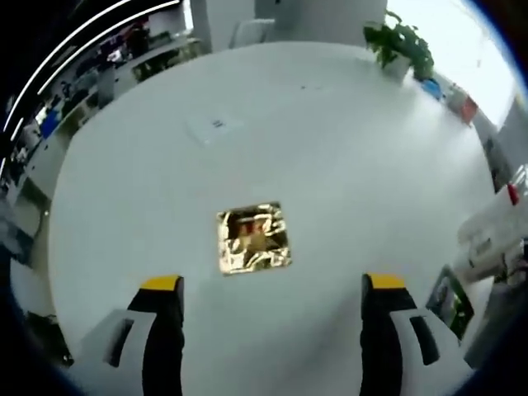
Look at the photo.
Judging by the image, how wide do you think the gold foil packet is?
Answer: Approximately 6.3 centimetres.
